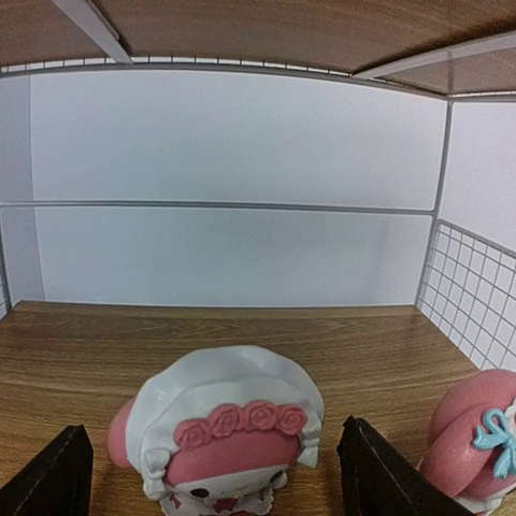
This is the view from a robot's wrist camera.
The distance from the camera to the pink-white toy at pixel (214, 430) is 7.2cm.
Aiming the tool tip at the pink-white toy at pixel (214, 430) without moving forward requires 0.0cm right and 2.4cm up.
